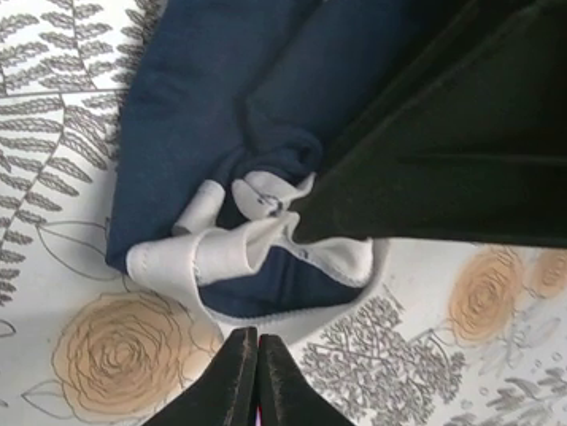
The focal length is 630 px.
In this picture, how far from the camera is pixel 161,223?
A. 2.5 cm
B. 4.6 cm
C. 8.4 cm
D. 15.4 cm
D

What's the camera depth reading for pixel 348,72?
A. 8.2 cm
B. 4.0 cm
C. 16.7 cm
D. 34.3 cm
C

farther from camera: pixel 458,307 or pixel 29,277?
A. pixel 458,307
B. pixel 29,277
A

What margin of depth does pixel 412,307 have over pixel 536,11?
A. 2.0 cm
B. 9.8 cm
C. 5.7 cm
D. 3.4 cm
B

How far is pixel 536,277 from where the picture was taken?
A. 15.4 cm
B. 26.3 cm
B

